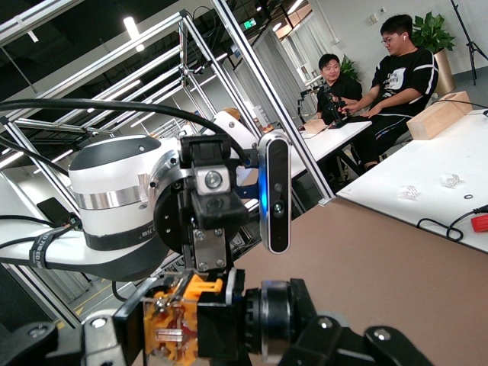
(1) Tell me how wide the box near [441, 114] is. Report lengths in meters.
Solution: 0.120 meters
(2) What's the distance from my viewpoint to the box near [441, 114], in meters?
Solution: 1.275 meters
